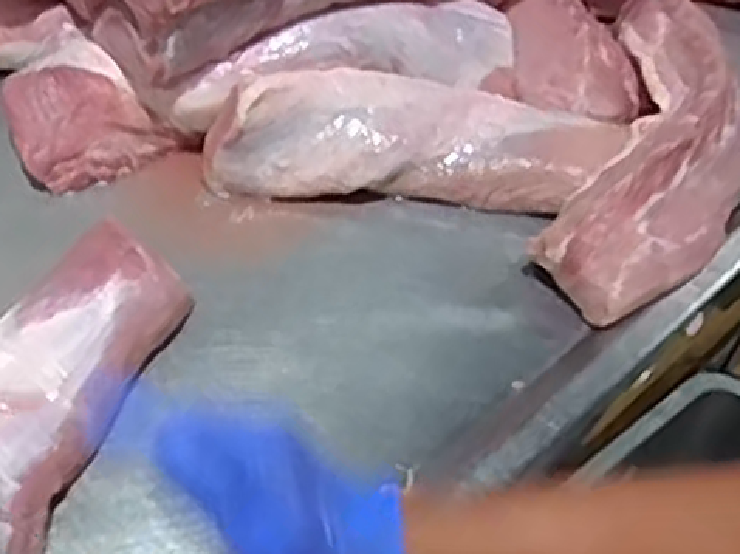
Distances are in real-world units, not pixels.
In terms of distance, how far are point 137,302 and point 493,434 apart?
0.281 metres

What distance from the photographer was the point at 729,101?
0.888 metres

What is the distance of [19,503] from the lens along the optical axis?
2.164 feet

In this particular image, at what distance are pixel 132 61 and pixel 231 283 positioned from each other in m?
0.219

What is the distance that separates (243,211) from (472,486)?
325mm

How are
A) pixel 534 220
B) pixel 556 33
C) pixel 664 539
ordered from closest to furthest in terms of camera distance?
1. pixel 664 539
2. pixel 534 220
3. pixel 556 33

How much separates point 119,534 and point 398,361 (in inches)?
9.91

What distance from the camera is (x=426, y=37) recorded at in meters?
0.944

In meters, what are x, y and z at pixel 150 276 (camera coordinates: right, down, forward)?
(-0.166, -0.001, 0.780)

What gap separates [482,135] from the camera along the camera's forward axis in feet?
2.991

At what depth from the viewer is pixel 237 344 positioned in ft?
2.651

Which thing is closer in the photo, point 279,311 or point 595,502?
point 595,502

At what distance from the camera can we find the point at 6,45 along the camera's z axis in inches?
37.10

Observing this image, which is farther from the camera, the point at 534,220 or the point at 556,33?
the point at 556,33

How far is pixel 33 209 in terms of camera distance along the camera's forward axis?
2.875 feet

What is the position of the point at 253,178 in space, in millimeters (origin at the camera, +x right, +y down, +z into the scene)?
(-102, -85, 893)

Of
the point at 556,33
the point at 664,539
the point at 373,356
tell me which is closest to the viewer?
the point at 664,539

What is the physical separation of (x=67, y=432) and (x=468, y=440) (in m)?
0.285

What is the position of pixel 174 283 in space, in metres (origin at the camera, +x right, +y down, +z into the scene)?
(-0.150, 0.005, 0.789)

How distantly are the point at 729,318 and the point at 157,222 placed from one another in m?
0.840

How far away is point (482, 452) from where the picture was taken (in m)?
0.748

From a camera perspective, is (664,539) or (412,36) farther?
(412,36)

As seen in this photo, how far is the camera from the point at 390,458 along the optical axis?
2.482 ft
